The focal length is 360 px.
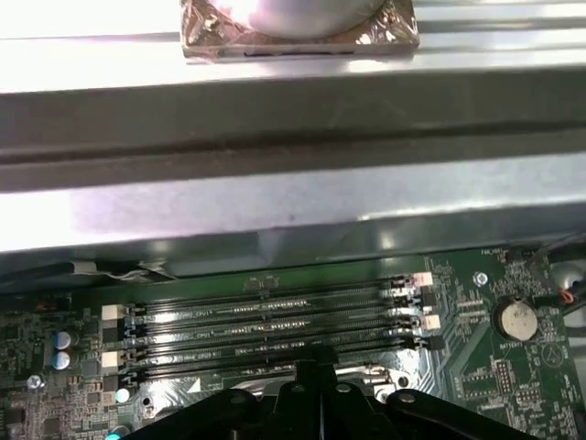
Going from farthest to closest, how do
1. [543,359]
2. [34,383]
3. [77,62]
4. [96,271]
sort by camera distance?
[77,62] → [543,359] → [34,383] → [96,271]

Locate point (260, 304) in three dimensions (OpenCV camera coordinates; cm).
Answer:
(-1.7, 4.1, 18.6)

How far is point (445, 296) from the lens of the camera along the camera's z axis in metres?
0.196

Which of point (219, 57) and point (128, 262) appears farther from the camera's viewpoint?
point (219, 57)

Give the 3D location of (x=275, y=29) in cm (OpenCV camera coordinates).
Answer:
(-1.2, -12.6, 23.3)

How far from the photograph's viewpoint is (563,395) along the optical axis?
190 mm

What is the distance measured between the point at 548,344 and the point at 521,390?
3.0 centimetres

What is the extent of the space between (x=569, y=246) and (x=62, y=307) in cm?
29.2

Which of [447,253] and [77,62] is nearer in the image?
[447,253]

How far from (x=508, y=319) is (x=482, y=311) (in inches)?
0.49

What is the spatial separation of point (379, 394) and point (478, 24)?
26.5 cm

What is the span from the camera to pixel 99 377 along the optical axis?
0.175m

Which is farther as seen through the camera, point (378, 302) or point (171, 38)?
point (171, 38)

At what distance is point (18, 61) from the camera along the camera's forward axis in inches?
9.00

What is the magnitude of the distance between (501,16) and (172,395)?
0.334 m

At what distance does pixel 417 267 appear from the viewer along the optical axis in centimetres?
19.8

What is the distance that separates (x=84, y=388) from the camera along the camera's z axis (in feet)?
0.567

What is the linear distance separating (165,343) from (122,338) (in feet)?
0.069

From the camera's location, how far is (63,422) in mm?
169

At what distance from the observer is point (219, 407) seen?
3.87 inches

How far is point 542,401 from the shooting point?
0.619 feet

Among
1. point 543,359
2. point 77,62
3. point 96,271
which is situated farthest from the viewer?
point 77,62

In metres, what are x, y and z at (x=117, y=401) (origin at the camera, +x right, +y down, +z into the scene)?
(-0.084, 0.085, 0.171)
